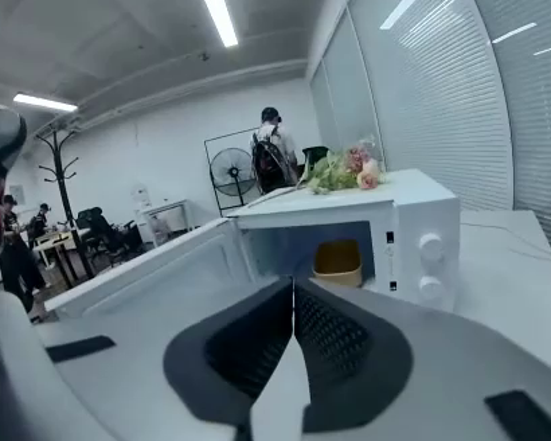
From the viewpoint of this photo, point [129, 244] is 4.09 meters away.
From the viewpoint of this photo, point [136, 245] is 4.38 meters away.
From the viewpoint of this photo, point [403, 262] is 0.31 meters away.
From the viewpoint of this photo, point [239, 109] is 3.86 meters away.
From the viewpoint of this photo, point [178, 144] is 4.11 meters away.
